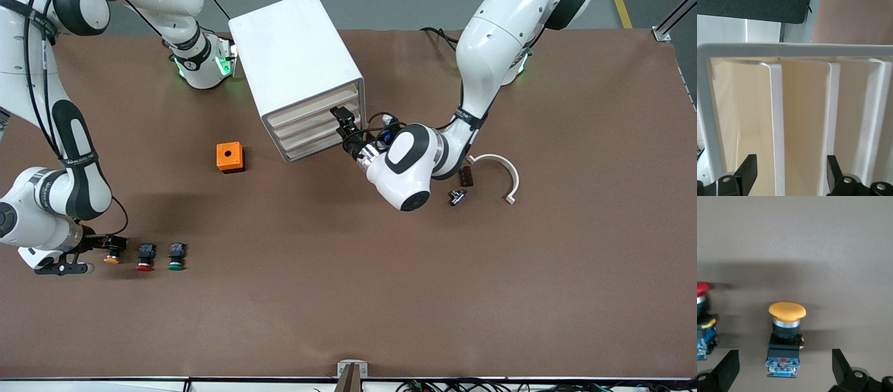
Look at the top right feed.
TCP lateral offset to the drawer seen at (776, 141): left: 1.8 cm
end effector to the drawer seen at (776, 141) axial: 3.0 cm
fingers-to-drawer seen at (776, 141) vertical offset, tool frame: up: 1.7 cm
